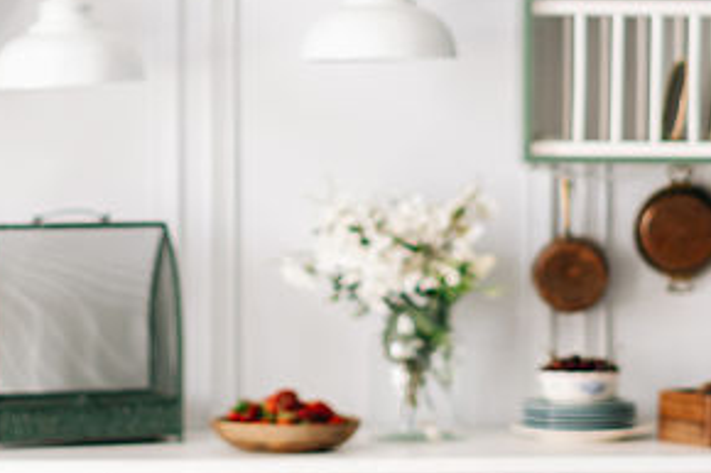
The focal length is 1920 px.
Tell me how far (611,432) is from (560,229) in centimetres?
57

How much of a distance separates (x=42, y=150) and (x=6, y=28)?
289 mm

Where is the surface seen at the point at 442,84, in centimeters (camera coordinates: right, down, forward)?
(20, -35, 443)

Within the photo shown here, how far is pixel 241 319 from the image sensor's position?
442 cm

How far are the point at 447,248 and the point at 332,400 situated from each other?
526 mm

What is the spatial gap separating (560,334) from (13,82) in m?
1.38

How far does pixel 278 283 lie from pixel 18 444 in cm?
76

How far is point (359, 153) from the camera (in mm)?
4422

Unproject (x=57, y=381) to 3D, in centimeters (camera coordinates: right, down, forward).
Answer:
(-64, 31, 414)

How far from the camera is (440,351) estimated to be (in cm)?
420

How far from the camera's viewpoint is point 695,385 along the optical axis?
14.6 feet

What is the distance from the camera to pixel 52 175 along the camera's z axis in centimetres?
442

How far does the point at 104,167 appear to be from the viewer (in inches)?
174

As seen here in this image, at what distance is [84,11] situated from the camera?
396cm

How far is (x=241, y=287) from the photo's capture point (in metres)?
4.42

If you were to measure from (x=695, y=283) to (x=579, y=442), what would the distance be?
604 mm

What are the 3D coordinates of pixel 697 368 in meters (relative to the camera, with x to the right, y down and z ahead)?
(0.79, 0.31, 4.44)

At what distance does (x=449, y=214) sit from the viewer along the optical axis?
13.6ft
